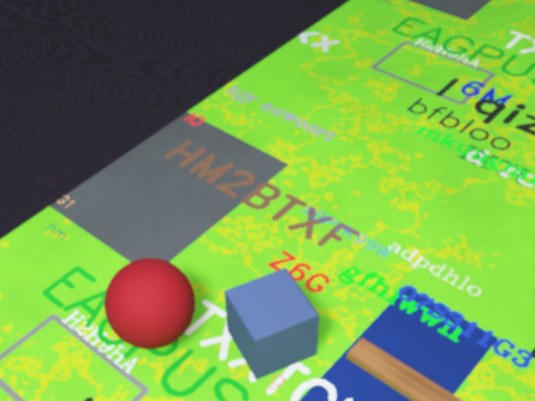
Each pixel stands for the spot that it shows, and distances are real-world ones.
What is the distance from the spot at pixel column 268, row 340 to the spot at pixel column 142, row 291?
About 7.3 centimeters.
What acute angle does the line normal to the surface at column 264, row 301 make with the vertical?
About 0 deg.
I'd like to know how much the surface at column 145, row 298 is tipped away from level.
About 34 deg.
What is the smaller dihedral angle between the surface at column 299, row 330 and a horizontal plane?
About 90 deg.
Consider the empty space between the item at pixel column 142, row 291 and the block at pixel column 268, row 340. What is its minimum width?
About 1.8 centimeters.
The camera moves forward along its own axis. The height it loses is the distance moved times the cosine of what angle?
About 47 deg.
